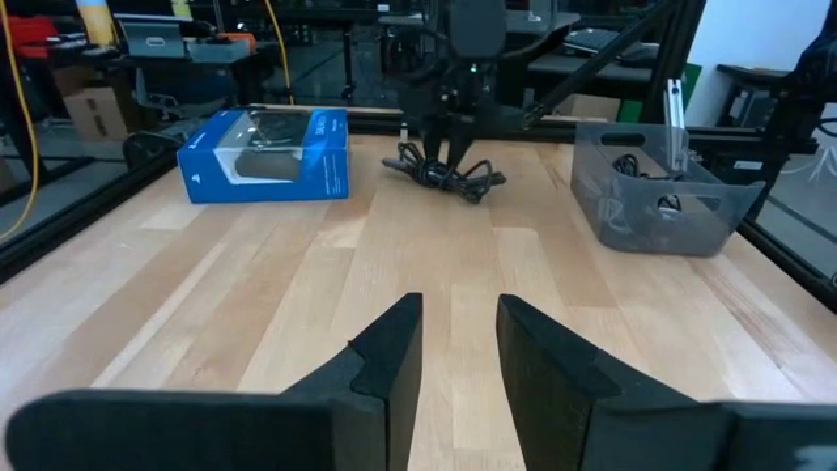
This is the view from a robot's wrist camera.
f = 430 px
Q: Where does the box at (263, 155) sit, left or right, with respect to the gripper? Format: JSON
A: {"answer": "left"}
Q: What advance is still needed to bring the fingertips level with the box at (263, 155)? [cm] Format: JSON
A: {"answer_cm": 39}
